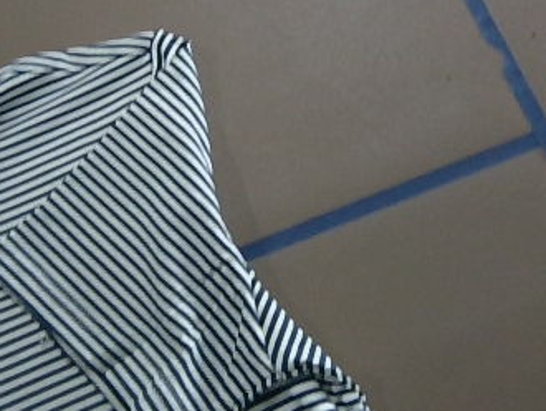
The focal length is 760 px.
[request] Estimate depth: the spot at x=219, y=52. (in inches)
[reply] 18.2
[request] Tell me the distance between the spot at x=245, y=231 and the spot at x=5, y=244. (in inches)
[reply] 5.4
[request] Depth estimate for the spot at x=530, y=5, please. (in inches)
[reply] 17.6
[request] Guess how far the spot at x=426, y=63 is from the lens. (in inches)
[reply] 17.5
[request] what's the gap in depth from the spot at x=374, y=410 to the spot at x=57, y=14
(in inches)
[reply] 3.4
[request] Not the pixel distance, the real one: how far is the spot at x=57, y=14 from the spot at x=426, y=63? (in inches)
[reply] 9.2
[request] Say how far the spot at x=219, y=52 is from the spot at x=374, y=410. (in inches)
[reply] 8.8
